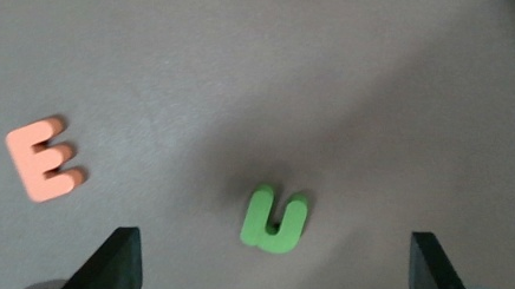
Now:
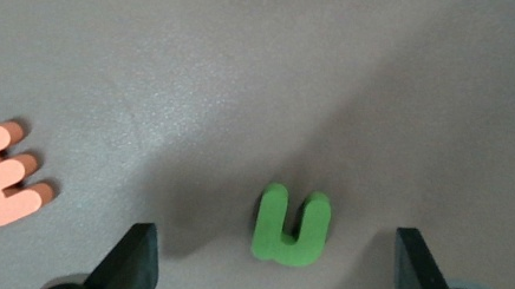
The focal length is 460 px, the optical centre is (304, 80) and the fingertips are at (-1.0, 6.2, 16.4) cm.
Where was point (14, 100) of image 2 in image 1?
[57, 100]
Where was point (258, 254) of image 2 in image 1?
[245, 240]
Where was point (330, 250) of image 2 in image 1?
[305, 241]
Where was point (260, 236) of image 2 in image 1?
[248, 226]
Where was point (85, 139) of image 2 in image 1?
[112, 136]
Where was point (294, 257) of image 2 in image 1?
[275, 245]
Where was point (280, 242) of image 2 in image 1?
[264, 232]
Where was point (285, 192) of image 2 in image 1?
[271, 192]
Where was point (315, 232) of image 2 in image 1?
[293, 227]
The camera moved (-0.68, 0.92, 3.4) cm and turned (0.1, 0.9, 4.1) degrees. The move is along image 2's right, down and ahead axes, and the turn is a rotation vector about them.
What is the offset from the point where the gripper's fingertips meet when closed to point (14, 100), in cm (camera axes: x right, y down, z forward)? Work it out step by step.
In image 1: (57, 100)
Lens distortion: small
Corrected for the turn = (57, 100) rotated by (-0.1, -0.9, -4.1) degrees = (50, 119)
Parallax in x = 50 - 14 = 36 px
Pixels from centre = 50 - 304 = -254 px
Depth = (focal length × move right - pixels from centre × move ahead) / parallax = (460 × (-0.68) - (-254) × 3.4) / 36 = (-312.8 - (-863.6)) / 36 = 550.8 / 36 = 15.3 cm
Right of the camera ≈ -9.8 cm
Down from the camera ≈ 0.7 cm
From the fingertips = (right, down, depth) - fingertips = (-9.8, 0.7, 15.3) - (-1.0, 6.2, 16.4) = (-8.8, -5.5, -1.1) cm
Between the fingers? no
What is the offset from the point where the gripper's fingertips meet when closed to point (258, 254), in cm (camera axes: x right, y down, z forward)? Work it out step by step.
In image 1: (245, 240)
Lens distortion: small
Corrected for the turn = (245, 240) rotated by (-0.1, -0.9, -4.1) degrees = (249, 245)
Parallax in x = 249 - 258 = -9 px, too small to triangulate
Depth by eye ≈ 15.1 cm
Right of the camera = (x - centre x) × depth / focal length = (258 - 304) × 15.1 / 460 = -1.5 cm
Down from the camera = (y - centre y) × depth / focal length = (254 - 80) × 15.1 / 460 = 5.7 cm
From the fingertips = (right, down, depth) - fingertips = (-1.5, 5.7, 15.1) - (-1.0, 6.2, 16.4) = (-0.5, -0.5, -1.3) cm
Between the fingers? yes
